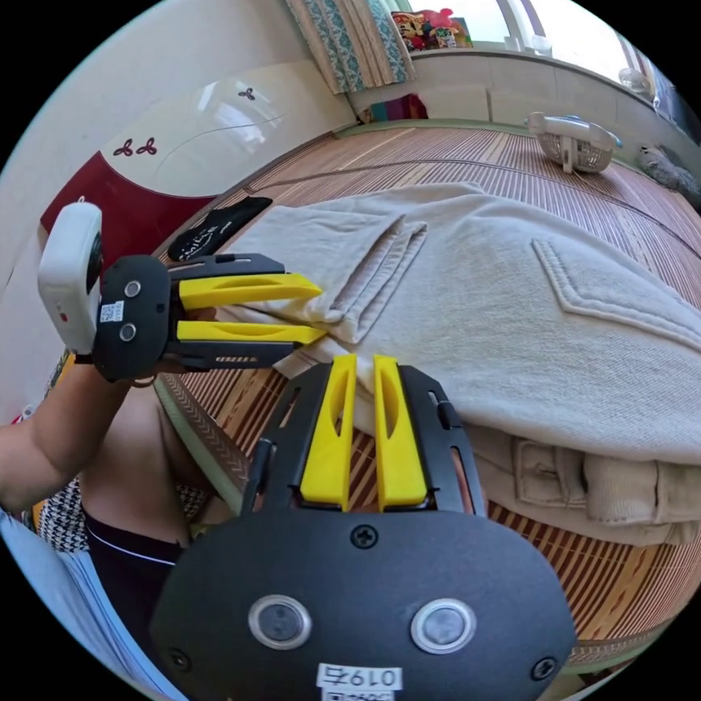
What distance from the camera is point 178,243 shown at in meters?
0.83

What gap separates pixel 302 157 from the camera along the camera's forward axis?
112.9cm

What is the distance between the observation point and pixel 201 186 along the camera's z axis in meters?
0.89

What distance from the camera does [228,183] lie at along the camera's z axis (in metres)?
0.98

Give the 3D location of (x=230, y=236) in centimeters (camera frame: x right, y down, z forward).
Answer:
(-40.3, -38.2, 66.3)

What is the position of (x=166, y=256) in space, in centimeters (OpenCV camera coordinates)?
(-86.1, -44.4, 83.4)

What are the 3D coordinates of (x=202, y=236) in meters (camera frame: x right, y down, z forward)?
(-0.609, -0.471, 0.775)

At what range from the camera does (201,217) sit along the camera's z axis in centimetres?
93.3

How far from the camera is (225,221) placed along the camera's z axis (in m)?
0.75

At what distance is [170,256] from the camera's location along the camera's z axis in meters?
0.80

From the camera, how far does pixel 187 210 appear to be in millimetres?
885

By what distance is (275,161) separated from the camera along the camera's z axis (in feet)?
3.67
